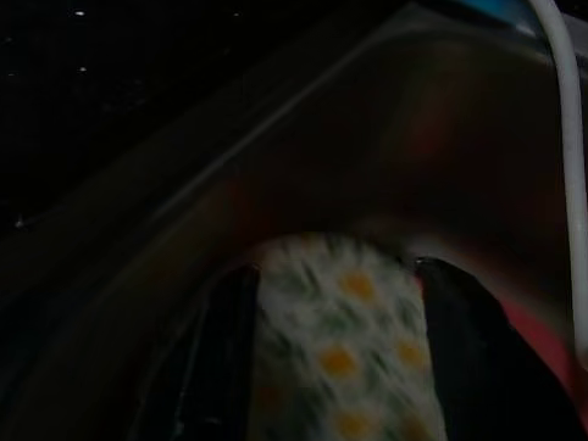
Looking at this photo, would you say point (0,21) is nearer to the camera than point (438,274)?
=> No
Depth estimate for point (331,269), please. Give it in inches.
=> 9.7
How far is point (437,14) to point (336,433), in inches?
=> 9.5
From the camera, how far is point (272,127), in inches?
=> 8.3
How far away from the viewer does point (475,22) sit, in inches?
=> 11.4
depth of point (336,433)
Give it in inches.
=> 8.6
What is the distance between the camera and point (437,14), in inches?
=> 11.4
